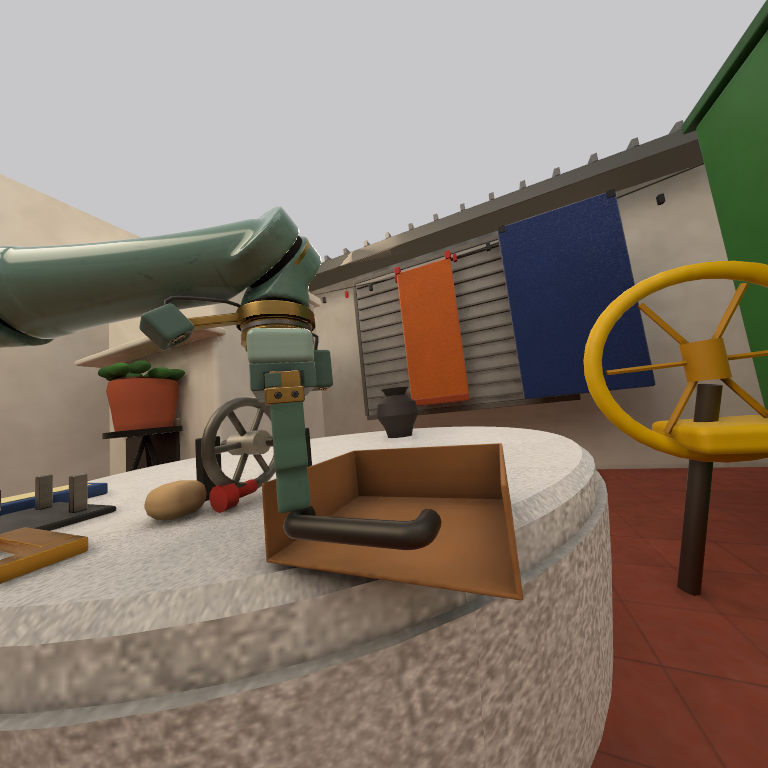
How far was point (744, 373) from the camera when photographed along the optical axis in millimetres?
2568

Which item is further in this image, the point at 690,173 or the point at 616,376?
the point at 690,173

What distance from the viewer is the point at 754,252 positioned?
1.306m

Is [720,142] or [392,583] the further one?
[720,142]

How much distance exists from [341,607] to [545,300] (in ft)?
9.807

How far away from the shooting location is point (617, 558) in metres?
1.398

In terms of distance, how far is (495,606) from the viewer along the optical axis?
0.741 feet

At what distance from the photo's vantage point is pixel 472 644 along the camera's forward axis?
0.704 feet

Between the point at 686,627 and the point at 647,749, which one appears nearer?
the point at 647,749

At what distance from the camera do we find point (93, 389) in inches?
109.19

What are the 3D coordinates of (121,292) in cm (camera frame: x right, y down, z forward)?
(-20.7, -7.2, 21.3)

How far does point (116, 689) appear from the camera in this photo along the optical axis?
17.3 centimetres

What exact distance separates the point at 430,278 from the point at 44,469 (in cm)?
409.6

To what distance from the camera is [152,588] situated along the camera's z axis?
0.655 feet

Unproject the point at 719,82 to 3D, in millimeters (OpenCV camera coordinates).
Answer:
(1645, -1479, 1322)

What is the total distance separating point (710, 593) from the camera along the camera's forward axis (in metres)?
1.109

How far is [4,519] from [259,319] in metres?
0.571

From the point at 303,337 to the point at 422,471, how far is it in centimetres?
20.3

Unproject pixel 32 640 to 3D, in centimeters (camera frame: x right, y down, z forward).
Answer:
(-23.2, 16.9, 17.8)

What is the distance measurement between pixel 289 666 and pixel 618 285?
319.7cm

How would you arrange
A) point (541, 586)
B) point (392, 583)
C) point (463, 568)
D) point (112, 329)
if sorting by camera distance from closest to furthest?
point (463, 568), point (392, 583), point (541, 586), point (112, 329)

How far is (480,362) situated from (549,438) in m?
2.424

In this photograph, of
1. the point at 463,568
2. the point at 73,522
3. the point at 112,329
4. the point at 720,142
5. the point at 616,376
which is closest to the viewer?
the point at 463,568
